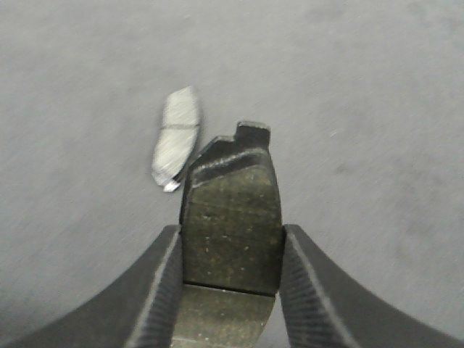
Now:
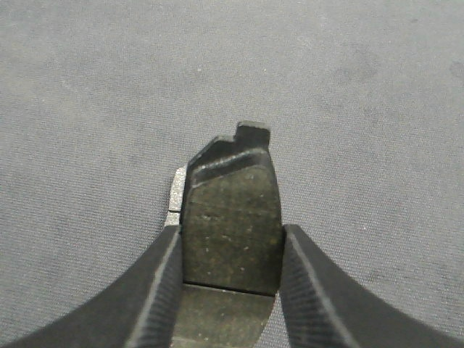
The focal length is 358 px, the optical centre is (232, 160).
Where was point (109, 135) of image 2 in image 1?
[106, 71]
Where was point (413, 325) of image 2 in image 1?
on the gripper
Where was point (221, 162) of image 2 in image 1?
moved
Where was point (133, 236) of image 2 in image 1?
[132, 149]
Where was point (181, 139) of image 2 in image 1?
[170, 72]
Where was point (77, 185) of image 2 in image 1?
[80, 112]
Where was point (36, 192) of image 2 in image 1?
[44, 119]
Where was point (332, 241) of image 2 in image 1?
[304, 145]
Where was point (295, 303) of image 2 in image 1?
on the gripper
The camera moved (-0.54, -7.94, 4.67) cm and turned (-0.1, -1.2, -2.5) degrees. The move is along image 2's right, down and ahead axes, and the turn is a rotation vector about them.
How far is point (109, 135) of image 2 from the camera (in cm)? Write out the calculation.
Match in image 1: (106, 71)
Lens distortion: small
With the camera's turn undone = (106, 71) rotated by (0.1, 1.2, 2.5) degrees = (118, 66)
Disparity in y = 66 - 135 = -69 px
Pixels from centre = 66 - 160 = -94 px
Depth = (focal length * move down - pixels from centre * move ahead) / disparity = (358 * (-7.94) - (-94) * 4.67) / (-69) = (-2842.52 - (-438.98)) / (-69) = -2403.54 / (-69) = 34.8 cm
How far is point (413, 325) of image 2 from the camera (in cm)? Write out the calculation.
Match in image 1: it moves with the camera, so can't triangulate
Depth by eye ~ 6.6 cm
